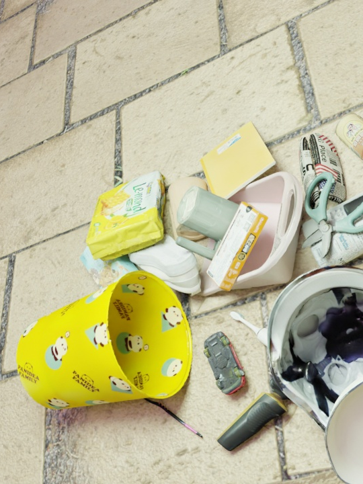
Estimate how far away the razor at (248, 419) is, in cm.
103.2
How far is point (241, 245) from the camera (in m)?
1.107
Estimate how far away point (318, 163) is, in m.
1.139
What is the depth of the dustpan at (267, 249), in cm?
115.0
